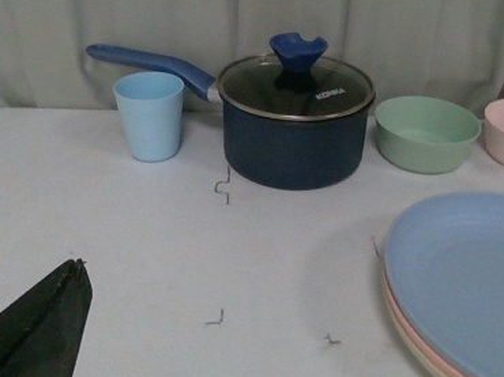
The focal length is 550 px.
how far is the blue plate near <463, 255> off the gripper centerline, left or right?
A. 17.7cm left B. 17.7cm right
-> B.
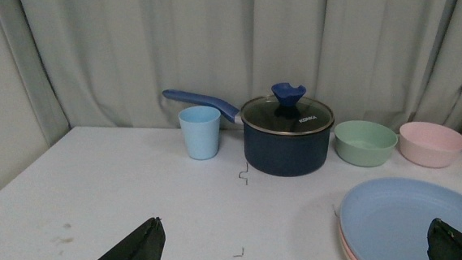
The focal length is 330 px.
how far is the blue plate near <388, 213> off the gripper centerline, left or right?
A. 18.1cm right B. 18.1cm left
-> A.
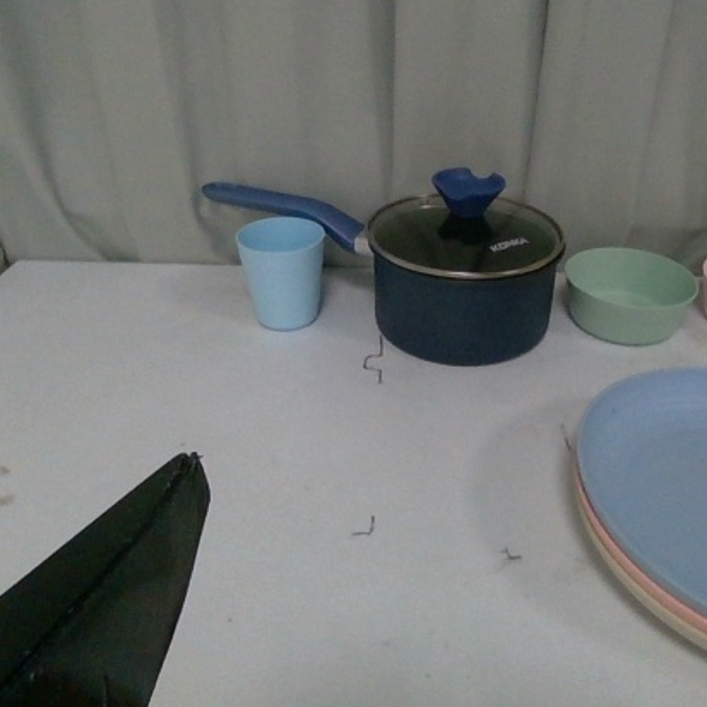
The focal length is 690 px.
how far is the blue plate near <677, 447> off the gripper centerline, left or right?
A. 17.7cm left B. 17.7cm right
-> B.
